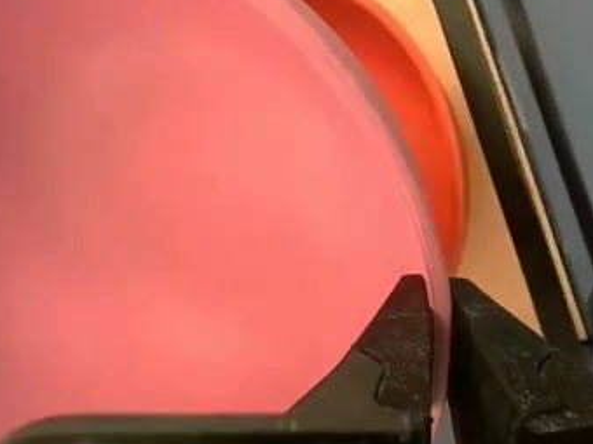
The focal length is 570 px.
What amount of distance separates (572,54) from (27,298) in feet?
1.053

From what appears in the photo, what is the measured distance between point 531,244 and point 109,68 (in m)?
0.157

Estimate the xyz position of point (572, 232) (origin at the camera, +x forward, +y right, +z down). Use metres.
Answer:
(0.336, 0.175, 0.007)

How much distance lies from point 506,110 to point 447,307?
147 mm

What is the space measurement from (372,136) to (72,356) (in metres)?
0.117

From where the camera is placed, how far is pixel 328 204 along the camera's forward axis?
0.122 m

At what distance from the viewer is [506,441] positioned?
0.202 ft

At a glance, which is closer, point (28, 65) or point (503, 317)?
point (503, 317)

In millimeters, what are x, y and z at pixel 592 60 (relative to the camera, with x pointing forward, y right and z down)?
(324, 183, -101)

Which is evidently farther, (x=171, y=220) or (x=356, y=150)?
(x=171, y=220)

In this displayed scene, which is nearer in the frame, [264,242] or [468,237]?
[264,242]

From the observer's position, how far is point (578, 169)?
1.092 ft

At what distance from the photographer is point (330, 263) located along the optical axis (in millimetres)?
128

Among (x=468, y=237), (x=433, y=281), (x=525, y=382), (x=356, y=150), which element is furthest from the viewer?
(x=468, y=237)

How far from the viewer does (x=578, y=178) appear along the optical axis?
0.333 meters

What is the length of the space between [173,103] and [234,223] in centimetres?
3.2

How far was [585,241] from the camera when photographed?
332 millimetres

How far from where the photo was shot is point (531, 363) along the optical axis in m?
0.066

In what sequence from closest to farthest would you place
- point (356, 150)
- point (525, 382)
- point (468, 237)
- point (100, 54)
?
point (525, 382), point (356, 150), point (100, 54), point (468, 237)

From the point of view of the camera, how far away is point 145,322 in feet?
0.532

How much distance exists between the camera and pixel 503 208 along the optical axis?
0.213m

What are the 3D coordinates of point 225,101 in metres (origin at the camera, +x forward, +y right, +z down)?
(0.127, -0.015, -0.026)
